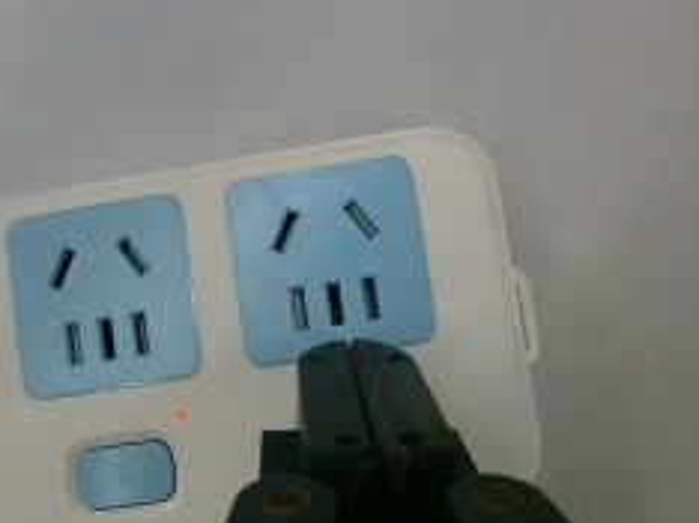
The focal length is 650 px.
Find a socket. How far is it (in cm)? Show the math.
Position in the image: (333, 258)
Endpoints: (236, 276), (425, 246)
Span in the image = sqrt((425 - 236)^2 + (276 - 246)^2) = 191 px
Real span: about 3.4 cm
Distance = focal length * real span / span in the image = 650 * 3.4 / 191 = 11.6 cm
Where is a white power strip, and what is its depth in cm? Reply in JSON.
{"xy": [97, 485], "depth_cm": 11.8}
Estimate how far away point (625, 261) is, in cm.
14.5
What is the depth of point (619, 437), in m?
0.143
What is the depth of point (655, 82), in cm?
14.7
